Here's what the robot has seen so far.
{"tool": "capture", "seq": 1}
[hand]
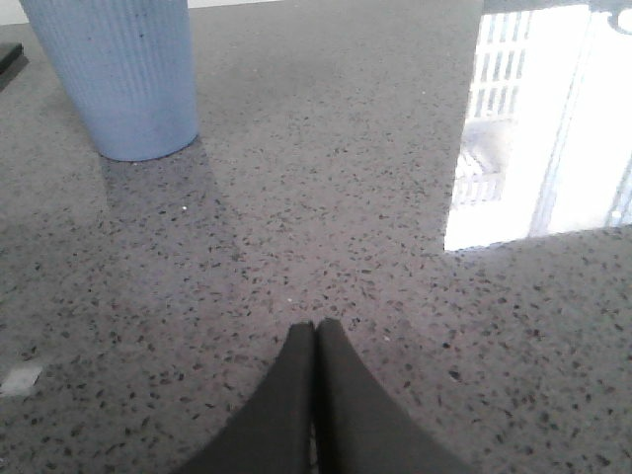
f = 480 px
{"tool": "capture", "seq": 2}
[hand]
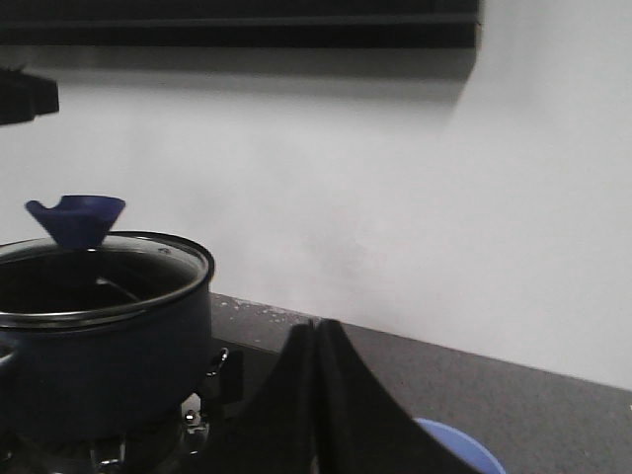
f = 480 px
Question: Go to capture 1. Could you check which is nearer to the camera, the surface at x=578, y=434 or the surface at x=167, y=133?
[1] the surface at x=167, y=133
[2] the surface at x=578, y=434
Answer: [2]

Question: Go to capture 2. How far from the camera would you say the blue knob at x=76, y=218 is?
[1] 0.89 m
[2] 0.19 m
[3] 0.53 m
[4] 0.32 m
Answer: [4]

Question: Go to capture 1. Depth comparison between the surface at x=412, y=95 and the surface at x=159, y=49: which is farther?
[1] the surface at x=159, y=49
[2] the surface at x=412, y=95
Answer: [2]

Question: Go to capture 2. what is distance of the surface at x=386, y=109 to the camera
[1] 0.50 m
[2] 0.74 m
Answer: [1]

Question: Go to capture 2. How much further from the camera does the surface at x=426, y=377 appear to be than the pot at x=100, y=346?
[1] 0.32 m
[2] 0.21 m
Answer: [2]

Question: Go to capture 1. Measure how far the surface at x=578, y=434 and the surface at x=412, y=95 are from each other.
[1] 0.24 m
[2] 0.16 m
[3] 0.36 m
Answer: [1]

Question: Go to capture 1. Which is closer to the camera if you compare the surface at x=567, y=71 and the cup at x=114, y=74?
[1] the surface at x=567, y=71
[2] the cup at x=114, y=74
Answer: [2]

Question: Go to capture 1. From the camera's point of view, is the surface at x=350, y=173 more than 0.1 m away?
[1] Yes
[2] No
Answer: [1]

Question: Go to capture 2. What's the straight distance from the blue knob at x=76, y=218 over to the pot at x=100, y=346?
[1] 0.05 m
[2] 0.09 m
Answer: [2]

